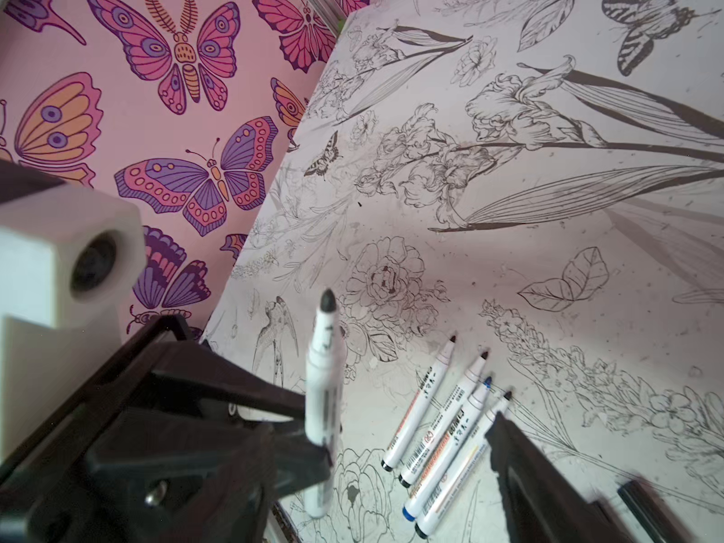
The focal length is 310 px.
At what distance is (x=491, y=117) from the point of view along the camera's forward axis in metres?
0.32

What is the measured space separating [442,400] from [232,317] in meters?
0.41

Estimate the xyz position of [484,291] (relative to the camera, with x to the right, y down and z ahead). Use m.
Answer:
(0.112, 0.017, 0.272)

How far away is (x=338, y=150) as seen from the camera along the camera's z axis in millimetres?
492

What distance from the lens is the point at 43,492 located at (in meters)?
0.10

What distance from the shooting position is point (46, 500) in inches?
3.91

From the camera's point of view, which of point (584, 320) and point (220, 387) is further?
point (584, 320)

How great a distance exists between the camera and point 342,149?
48.6 cm

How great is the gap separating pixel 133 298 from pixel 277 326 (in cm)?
31.6

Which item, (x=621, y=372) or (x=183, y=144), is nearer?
(x=621, y=372)

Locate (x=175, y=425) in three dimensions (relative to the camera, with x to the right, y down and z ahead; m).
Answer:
(-0.068, 0.053, 0.119)

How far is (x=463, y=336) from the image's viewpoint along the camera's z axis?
273 mm

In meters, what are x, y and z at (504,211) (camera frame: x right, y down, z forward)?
(0.136, -0.053, 0.281)

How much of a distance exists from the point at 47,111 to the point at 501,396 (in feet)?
2.18

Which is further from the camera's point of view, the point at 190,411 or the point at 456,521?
the point at 456,521

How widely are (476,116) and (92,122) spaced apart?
0.56 meters

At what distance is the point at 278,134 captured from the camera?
664 mm

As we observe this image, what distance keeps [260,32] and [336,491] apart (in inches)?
27.93

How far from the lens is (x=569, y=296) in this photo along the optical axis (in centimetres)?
22.7

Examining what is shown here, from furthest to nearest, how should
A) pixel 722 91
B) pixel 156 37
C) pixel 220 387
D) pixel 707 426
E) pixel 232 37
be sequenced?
pixel 232 37 > pixel 156 37 > pixel 722 91 > pixel 707 426 > pixel 220 387

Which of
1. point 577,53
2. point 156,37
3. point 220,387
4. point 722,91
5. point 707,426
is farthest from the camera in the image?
point 156,37

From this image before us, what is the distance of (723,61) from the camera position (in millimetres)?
204

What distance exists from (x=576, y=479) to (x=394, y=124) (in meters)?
0.41
